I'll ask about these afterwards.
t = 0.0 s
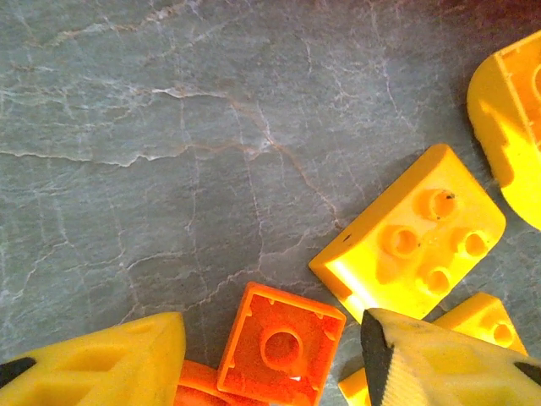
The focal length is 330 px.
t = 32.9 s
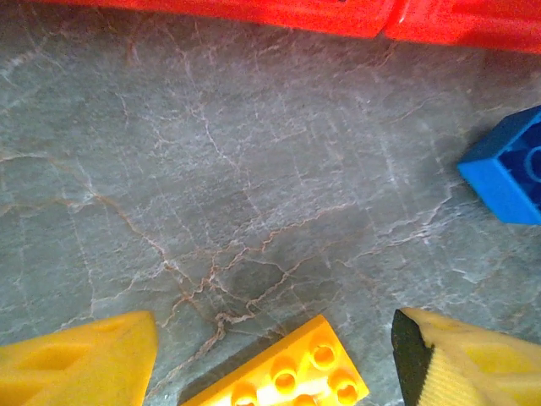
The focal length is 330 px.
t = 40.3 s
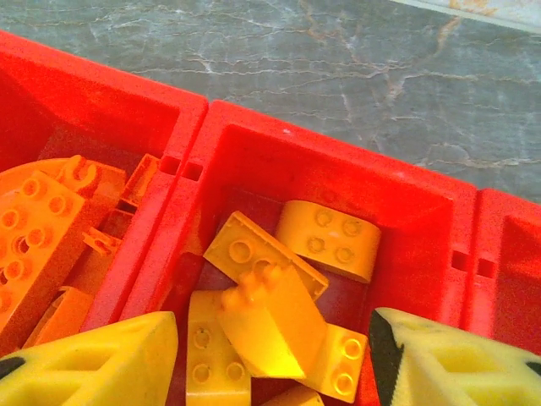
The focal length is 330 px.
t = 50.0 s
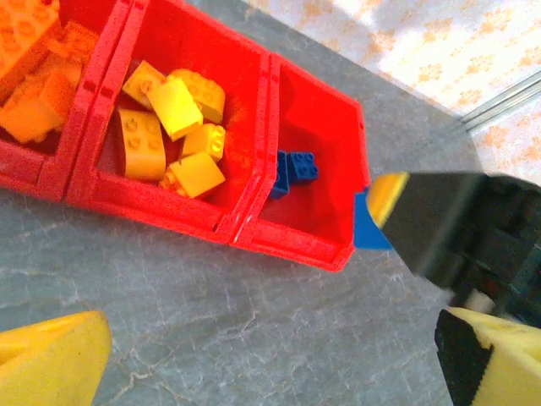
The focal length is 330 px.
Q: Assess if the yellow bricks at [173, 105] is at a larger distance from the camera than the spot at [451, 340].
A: Yes.
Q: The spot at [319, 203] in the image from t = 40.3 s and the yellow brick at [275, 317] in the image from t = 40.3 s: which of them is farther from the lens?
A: spot at [319, 203] in the image from t = 40.3 s
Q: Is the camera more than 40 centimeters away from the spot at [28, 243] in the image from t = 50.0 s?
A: No.
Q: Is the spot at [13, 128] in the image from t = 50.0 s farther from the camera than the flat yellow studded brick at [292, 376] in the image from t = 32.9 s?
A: Yes.
